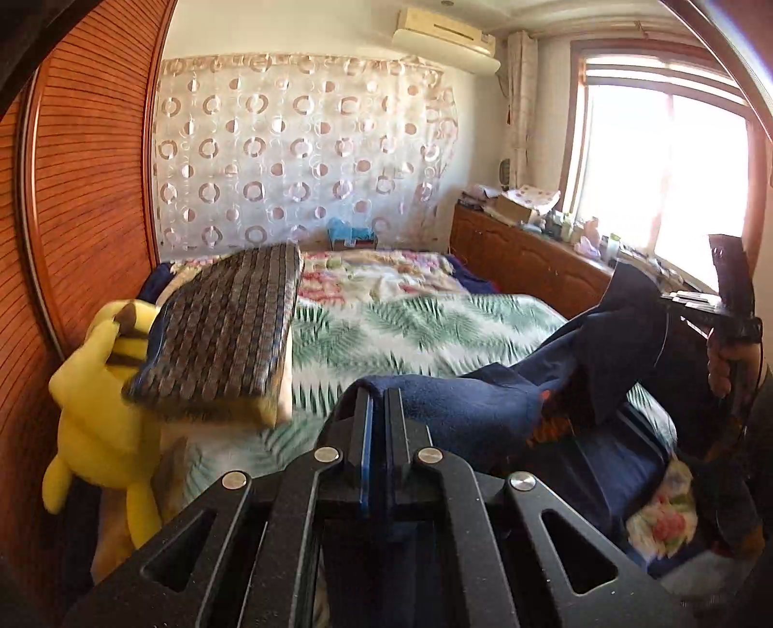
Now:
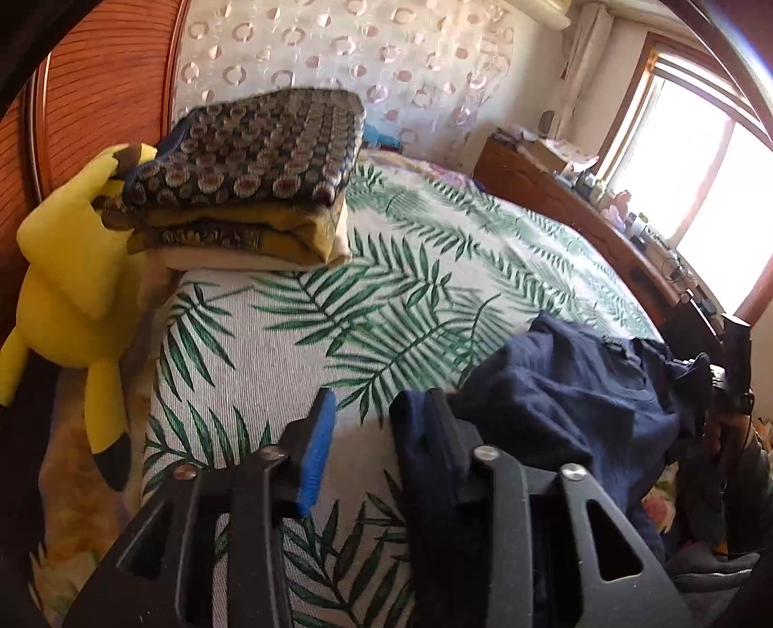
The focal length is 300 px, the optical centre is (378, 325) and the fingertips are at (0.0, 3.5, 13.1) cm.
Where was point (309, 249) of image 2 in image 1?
[260, 423]
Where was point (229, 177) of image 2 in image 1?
[198, 384]
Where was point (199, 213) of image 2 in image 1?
[186, 405]
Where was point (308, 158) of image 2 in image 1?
[245, 358]
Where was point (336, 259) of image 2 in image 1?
[283, 420]
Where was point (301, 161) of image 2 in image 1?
[240, 363]
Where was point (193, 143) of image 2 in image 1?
[171, 345]
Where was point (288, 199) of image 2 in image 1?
[235, 399]
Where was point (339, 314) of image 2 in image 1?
[288, 460]
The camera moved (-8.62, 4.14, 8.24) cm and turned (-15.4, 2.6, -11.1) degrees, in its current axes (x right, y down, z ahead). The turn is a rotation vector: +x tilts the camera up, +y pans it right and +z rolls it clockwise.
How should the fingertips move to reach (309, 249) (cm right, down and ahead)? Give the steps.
Match in image 1: (260, 423)
Lens distortion: too large to triangulate
Estimated depth ≈ 17.7 cm
Right of the camera ≈ -4.3 cm
Down from the camera ≈ -4.7 cm
Offset = (right, down, depth) - fingertips = (-4.3, -4.7, 17.7) - (0.0, 3.5, 13.1) = (-4.3, -8.2, 4.6) cm
Would closing now pinch that exact spot? no
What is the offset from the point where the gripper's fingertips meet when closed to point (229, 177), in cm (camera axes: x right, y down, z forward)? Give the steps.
Match in image 1: (198, 384)
Lens distortion: too large to triangulate
Estimated depth ≈ 13.8 cm
Right of the camera ≈ -8.4 cm
Down from the camera ≈ -8.3 cm
Offset = (right, down, depth) - fingertips = (-8.4, -8.3, 13.8) - (0.0, 3.5, 13.1) = (-8.4, -11.8, 0.7) cm
Would closing now pinch that exact spot? no
